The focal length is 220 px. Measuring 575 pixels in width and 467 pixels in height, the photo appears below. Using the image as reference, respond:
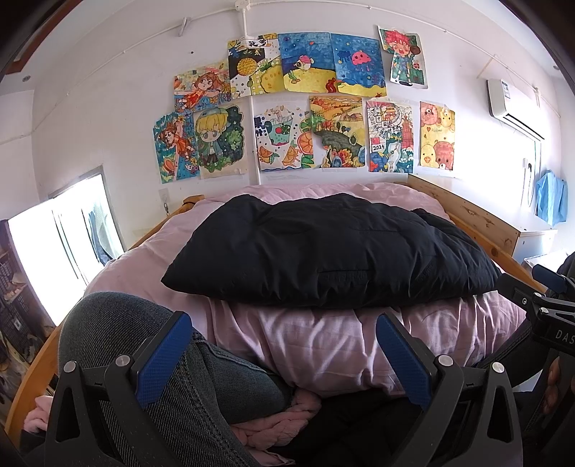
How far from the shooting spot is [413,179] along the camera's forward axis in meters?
0.907

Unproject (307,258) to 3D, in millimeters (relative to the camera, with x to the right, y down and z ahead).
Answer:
(26, 10, 248)

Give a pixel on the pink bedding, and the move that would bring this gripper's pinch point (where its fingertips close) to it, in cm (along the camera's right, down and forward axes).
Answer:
(323, 345), offset (5.1, 8.9, 13.0)

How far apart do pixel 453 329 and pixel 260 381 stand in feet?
0.968

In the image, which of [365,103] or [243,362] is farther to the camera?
[365,103]

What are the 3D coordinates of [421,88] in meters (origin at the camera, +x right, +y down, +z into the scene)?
(0.706, -0.829, 0.741)

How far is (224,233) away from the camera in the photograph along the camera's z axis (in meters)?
0.285

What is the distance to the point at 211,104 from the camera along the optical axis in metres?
0.866

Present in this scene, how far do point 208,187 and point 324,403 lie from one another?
3.517 ft

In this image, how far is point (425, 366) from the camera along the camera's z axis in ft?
0.197

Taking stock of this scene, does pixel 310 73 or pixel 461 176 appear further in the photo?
pixel 461 176

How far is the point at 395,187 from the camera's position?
0.826 metres

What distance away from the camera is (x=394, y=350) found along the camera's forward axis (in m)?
0.085

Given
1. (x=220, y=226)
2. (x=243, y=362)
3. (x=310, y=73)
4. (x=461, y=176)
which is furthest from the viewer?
(x=461, y=176)

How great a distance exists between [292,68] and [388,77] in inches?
18.66

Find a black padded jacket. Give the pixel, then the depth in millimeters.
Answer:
(323, 251), 250 millimeters

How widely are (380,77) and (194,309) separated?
118.4cm

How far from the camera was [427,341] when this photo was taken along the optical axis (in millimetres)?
251

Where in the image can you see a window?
(54,244)

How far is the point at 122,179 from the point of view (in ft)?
3.472
